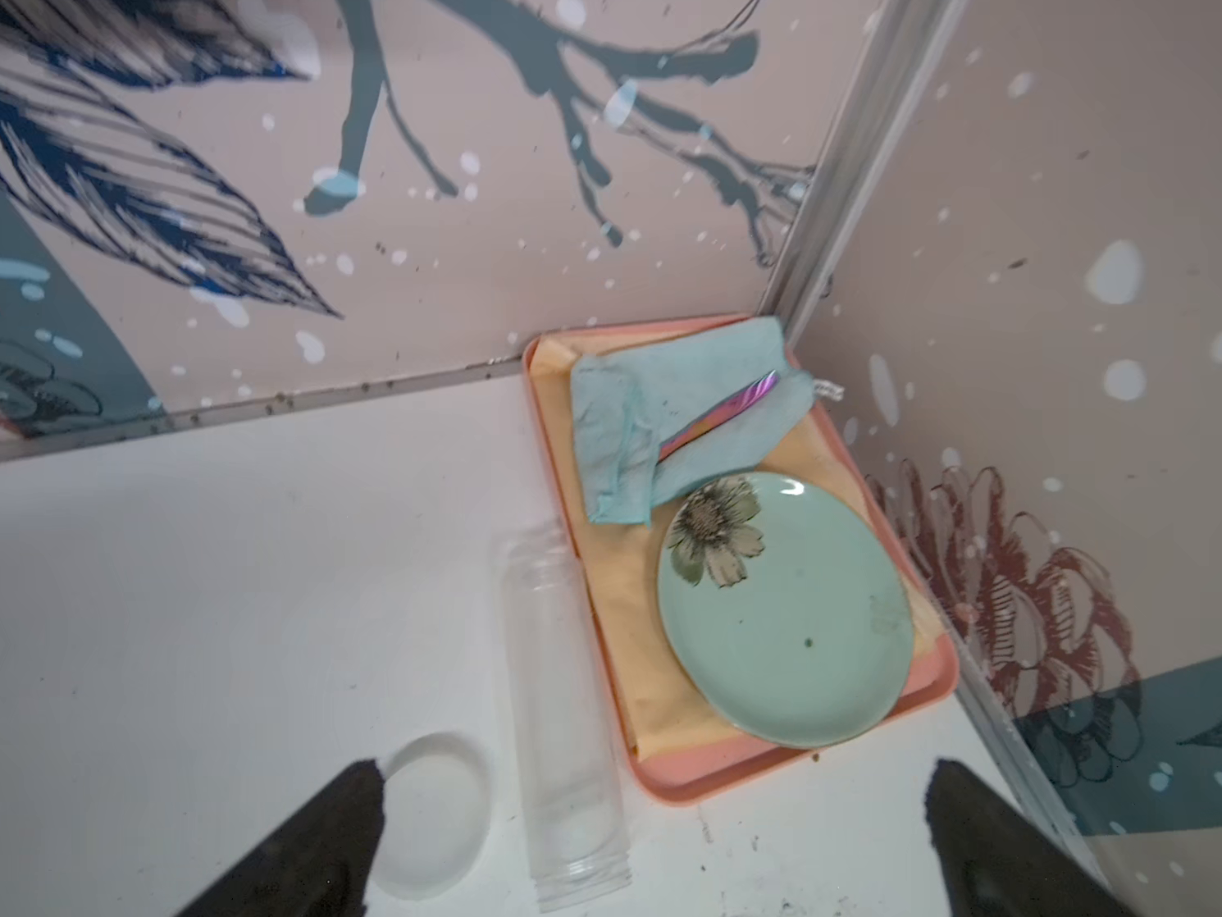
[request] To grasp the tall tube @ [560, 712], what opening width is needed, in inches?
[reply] 2.4in.
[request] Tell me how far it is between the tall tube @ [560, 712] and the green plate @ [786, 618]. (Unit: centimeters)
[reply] 17.5cm.
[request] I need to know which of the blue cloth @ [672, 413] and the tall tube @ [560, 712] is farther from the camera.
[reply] The blue cloth.
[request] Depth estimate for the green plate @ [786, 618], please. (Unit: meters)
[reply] 0.414m.
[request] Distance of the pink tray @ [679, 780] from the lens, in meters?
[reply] 0.353m.
